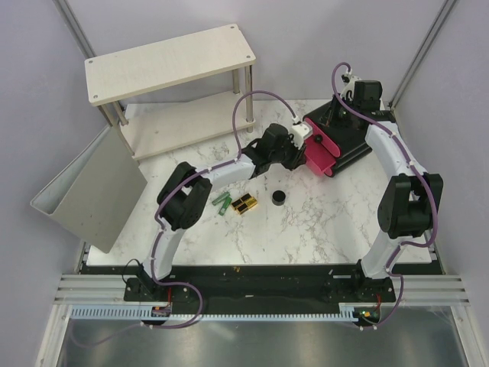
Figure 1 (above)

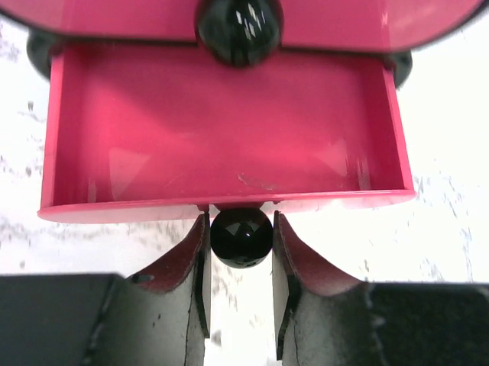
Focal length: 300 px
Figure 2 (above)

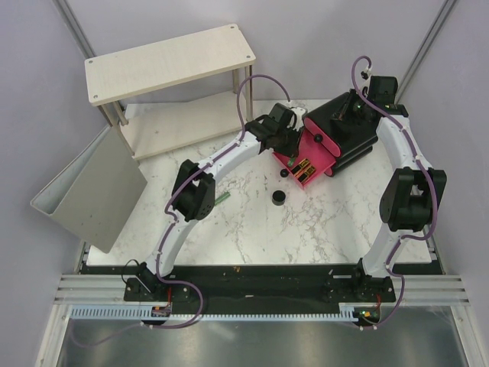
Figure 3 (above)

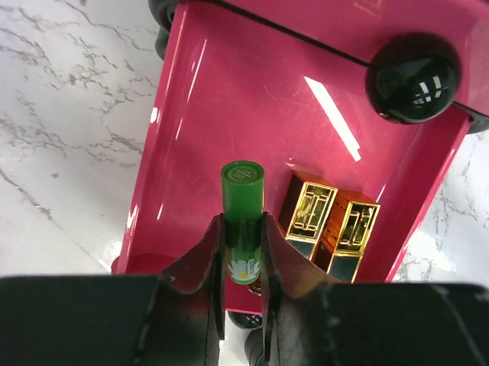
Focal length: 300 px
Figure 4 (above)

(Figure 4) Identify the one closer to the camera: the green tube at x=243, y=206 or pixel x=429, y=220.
The green tube at x=243, y=206.

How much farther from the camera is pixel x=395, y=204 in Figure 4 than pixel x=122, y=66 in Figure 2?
4.1 cm.

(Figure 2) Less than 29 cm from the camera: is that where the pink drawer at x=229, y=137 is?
Yes.

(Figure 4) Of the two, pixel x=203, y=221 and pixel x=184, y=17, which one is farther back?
Pixel x=203, y=221.

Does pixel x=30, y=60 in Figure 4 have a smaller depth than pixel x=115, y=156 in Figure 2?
No.

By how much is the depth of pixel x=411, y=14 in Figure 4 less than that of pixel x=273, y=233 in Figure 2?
3.9 cm.

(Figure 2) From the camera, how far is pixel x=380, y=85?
16.1 cm.

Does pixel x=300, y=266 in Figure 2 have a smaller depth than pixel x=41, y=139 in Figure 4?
Yes.

